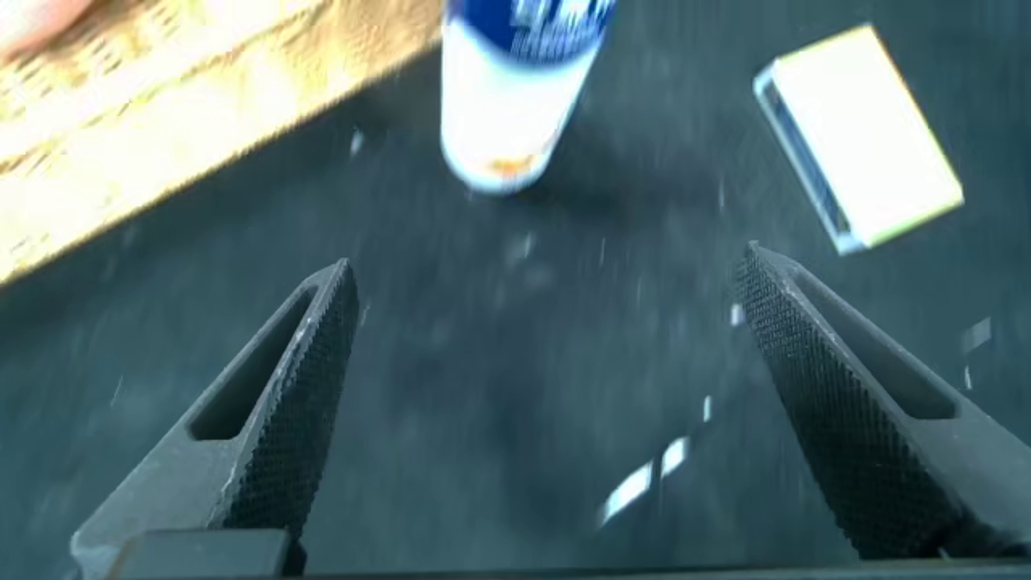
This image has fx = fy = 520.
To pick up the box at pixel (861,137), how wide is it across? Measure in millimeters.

About 68 mm.

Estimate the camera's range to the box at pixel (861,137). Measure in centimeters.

About 25.1 cm from the camera.

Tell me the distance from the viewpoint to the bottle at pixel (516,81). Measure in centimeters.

I'd estimate 15.2 cm.

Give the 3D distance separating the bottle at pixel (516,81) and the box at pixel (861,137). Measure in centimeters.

Straight line: 19.8 cm.

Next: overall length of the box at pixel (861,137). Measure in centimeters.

Best guess, 10.3 cm.

